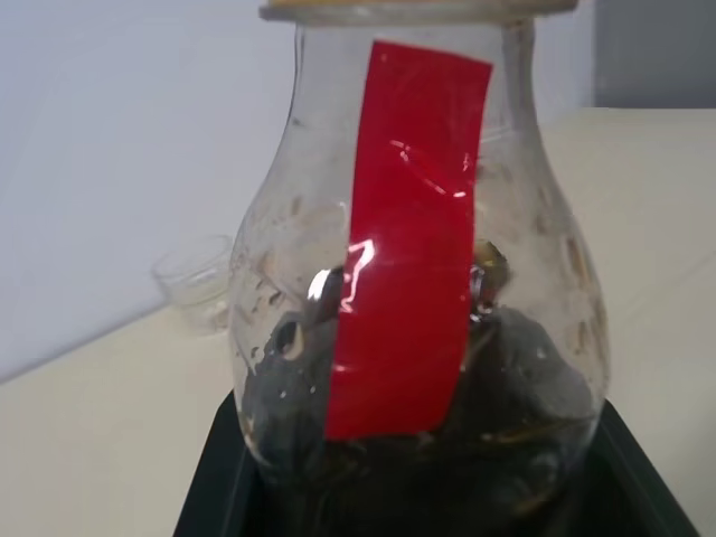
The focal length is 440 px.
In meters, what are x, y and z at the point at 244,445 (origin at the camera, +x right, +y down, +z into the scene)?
(-0.017, 0.026, 0.066)

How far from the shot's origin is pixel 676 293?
1.087 ft

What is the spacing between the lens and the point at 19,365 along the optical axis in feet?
1.49

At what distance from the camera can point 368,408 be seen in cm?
7.1

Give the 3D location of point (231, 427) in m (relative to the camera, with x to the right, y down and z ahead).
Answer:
(-0.020, 0.025, 0.071)

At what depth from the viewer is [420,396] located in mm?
75

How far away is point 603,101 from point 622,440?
1.00 meters

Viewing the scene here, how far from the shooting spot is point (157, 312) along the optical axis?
0.54 m

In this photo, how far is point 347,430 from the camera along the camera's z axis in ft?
0.21

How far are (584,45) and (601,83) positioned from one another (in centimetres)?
9.3

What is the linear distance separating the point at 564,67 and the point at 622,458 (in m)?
0.91

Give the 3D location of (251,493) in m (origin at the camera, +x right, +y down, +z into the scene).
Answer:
(-0.015, 0.031, 0.061)

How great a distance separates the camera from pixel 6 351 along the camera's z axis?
44.5cm

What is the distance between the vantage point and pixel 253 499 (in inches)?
2.41

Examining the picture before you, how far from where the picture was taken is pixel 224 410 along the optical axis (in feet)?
0.25
